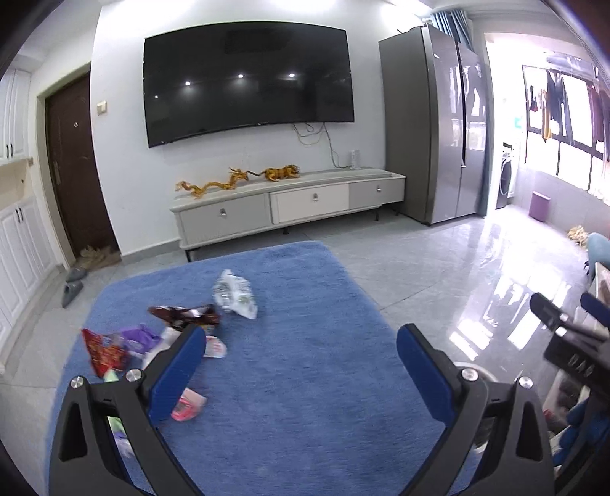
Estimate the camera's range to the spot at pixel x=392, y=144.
1.87 metres
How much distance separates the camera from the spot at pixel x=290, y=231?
1.83 metres
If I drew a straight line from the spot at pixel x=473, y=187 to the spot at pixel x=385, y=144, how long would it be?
1.00 metres
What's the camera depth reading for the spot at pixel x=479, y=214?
2.03 metres
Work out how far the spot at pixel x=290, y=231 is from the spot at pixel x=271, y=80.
1.18 metres
